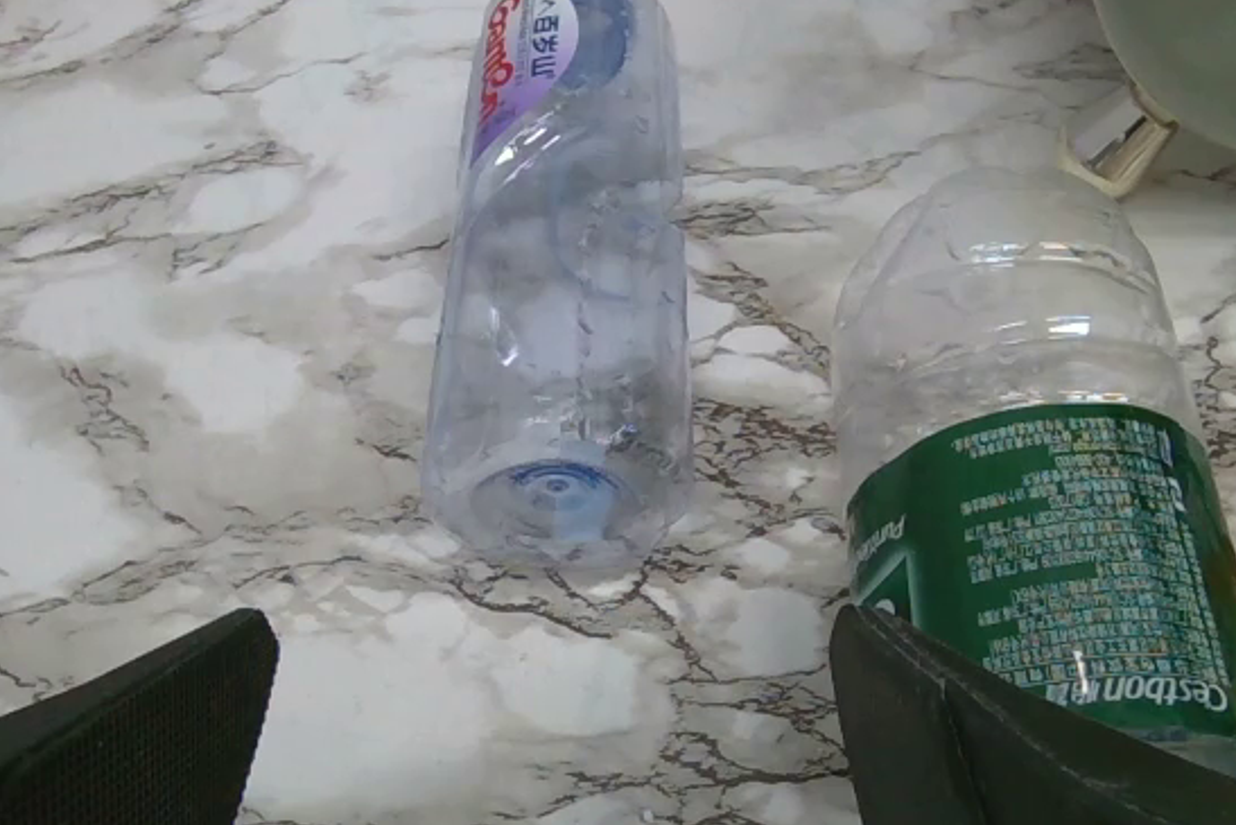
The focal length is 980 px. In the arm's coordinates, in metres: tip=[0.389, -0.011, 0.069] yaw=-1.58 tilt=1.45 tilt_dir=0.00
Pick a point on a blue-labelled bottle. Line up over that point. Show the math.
Blue-labelled bottle: pixel (556, 459)
Going straight down, the gripper lands at: (585, 758)
Offset right in the picture ≈ -0.001 m
Offset up in the picture ≈ 0.046 m
Picture right, in the arm's axes = (cos(yaw), sin(yaw)) = (cos(-1.58), sin(-1.58)) = (-0.009, -1.000)
Picture up, in the arm's axes = (-sin(yaw), cos(yaw)) = (1.000, -0.009)
Move = offset right × picture right + offset up × picture up = -0.001 × (-0.009, -1.000) + 0.046 × (1.000, -0.009) = (0.046, 0.001) m
Goal = tip + move = (0.389, -0.011) + (0.046, 0.001) = (0.435, -0.010) m
Distance to move = √(0.046² + 0.001²) = 0.046 m
Lined up before the move (within 0.02 m)? 0.046 ≥ 0.02, so no
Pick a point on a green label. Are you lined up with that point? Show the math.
Green label: pixel (1036, 530)
Going straight down, the gripper lands at: (585, 758)
Offset right in the picture ≈ 0.074 m
Offset up in the picture ≈ 0.011 m
Picture right, in the arm's axes = (cos(yaw), sin(yaw)) = (cos(-1.58), sin(-1.58)) = (-0.009, -1.000)
Picture up, in the arm's axes = (-sin(yaw), cos(yaw)) = (1.000, -0.009)
Move = offset right × picture right + offset up × picture up = 0.074 × (-0.009, -1.000) + 0.011 × (1.000, -0.009) = (0.010, -0.074) m
Goal = tip + move = (0.389, -0.011) + (0.010, -0.074) = (0.399, -0.085) m
Distance to move = √(0.010² + (-0.074)²) = 0.075 m
Lined up (within 0.02 m)? 0.075 ≥ 0.02, so no
